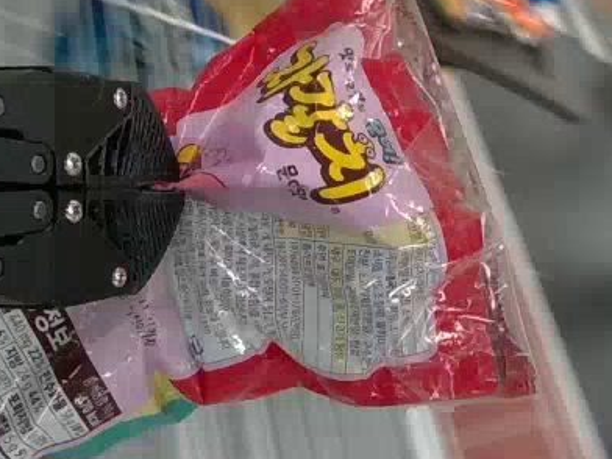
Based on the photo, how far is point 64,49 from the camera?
0.514 meters

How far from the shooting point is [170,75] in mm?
478

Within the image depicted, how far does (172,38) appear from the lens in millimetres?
484

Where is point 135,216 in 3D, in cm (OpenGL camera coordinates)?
(-4.2, 0.4, -16.0)

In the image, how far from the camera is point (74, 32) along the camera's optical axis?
0.511m

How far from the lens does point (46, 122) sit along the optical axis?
0.136 m

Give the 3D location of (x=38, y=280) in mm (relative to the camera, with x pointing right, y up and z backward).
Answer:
(-54, -10, -134)

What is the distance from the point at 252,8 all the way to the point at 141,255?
0.332 m

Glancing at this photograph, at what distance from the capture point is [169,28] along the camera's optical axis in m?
0.485

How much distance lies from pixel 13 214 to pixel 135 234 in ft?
0.123

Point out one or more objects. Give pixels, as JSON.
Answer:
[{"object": "red-and-pink snack bag", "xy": [333, 149]}]

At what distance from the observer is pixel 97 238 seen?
0.149 metres

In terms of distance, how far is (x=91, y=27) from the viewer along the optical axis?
1.646 feet
